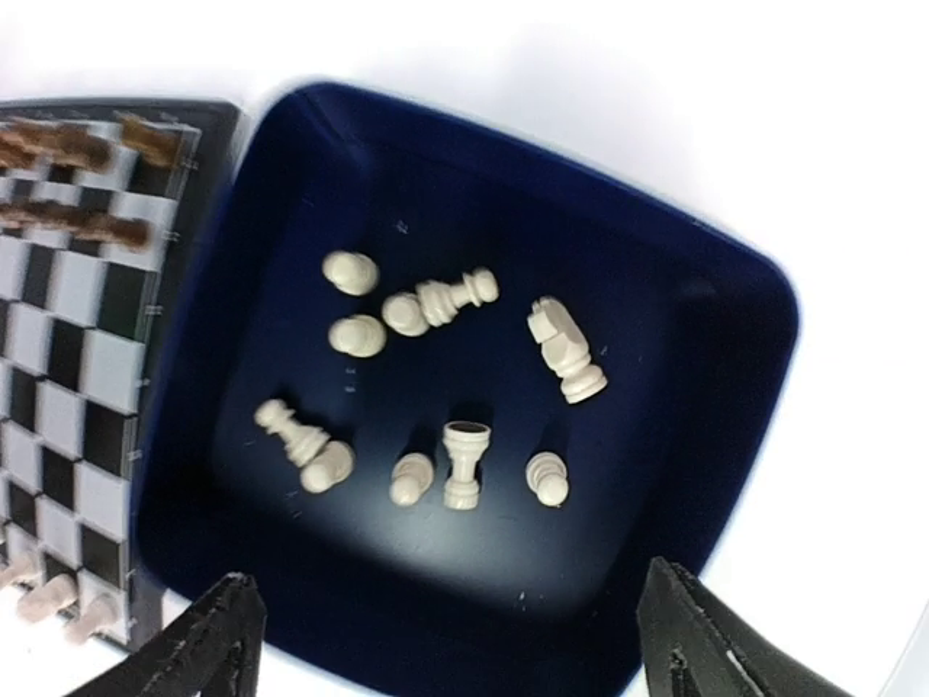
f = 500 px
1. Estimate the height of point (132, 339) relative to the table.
Roughly 1.5 cm.
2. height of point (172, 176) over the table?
Roughly 1.5 cm.
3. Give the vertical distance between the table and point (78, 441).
Roughly 1.6 cm.
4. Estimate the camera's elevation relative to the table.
Roughly 19.3 cm.
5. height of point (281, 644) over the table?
Roughly 5.5 cm.
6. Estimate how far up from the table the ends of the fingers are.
Roughly 10.1 cm.
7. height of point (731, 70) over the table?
Roughly 0.0 cm.
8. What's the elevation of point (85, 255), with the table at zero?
Roughly 1.6 cm.
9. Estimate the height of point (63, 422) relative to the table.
Roughly 1.6 cm.
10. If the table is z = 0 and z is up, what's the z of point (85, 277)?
Roughly 1.6 cm.
